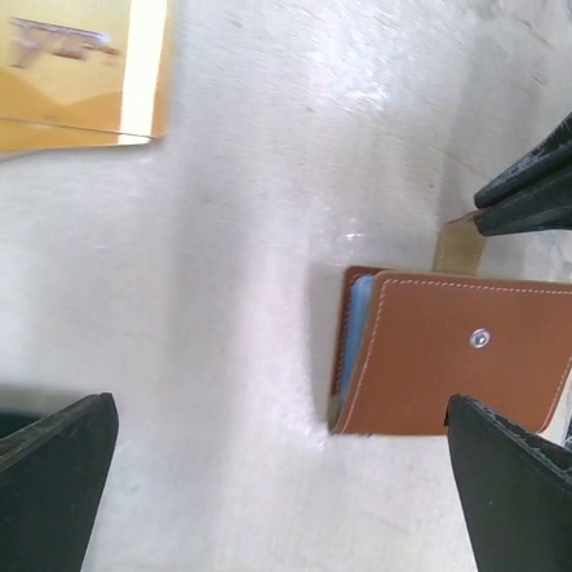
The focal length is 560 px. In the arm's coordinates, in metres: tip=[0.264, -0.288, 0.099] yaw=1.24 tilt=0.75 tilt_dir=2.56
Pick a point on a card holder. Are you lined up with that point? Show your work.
Card holder: at (471, 336)
Where the gripper would land if lowered straight down: (239, 348)
Gap right in the image: about 0.089 m
Gap up in the image: about 0.007 m
Image right, in the arm's axes = (cos(yaw), sin(yaw)) = (cos(1.24), sin(1.24)) = (0.325, 0.946)
Image up, in the arm's axes = (-sin(yaw), cos(yaw)) = (-0.946, 0.325)
Move = gap right * image right + gap up * image up = 0.089 * (0.325, 0.946) + 0.007 * (-0.946, 0.325) = (0.022, 0.086) m
Target = tip + move = (0.264, -0.288) + (0.022, 0.086) = (0.286, -0.202) m
Distance to move = sqrt(0.022^2 + 0.086^2) = 0.089 m
Lined up (within 0.02 m)? 0.089 >= 0.02, so no
